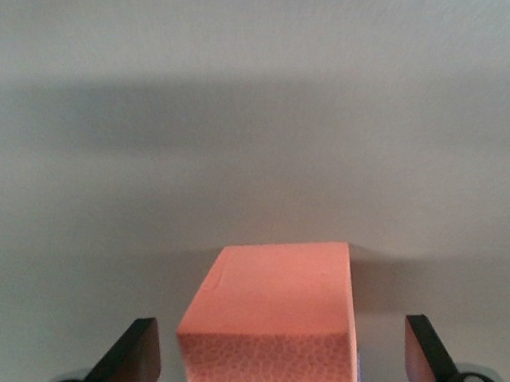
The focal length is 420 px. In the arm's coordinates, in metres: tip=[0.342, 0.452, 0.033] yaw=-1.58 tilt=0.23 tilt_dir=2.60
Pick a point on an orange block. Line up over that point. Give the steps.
Orange block: pixel (266, 334)
Where the gripper would land: (283, 321)
Offset right in the image ≈ 0.000 m
Offset up in the image ≈ 0.018 m, after correcting for the viewing angle (in raw pixels, the point is below the landing spot)
Image right, in the arm's axes = (cos(yaw), sin(yaw)) = (cos(-1.58), sin(-1.58)) = (-0.009, -1.000)
Image up, in the arm's axes = (-sin(yaw), cos(yaw)) = (1.000, -0.009)
Move = offset right × image right + offset up × image up = 0.000 × (-0.009, -1.000) + 0.018 × (1.000, -0.009) = (0.018, 0.000) m
Goal = tip + move = (0.342, 0.452) + (0.018, 0.000) = (0.360, 0.452) m
Distance to move = √(0.018² + 0.000²) = 0.018 m
Lined up before moving (within 0.02 m)? 0.018 < 0.02, so yes
